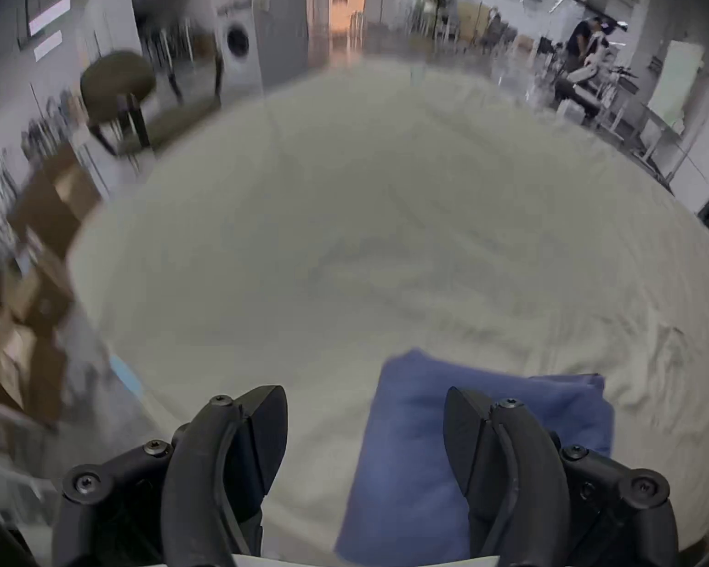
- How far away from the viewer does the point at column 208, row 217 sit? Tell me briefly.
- The camera is 34.3 centimetres from the point at column 208, row 217.
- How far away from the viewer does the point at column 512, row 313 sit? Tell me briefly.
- The camera is 24.1 centimetres from the point at column 512, row 313.
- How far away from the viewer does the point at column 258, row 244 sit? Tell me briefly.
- The camera is 30.8 centimetres from the point at column 258, row 244.
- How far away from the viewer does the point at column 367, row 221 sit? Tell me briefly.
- The camera is 31.8 centimetres from the point at column 367, row 221.
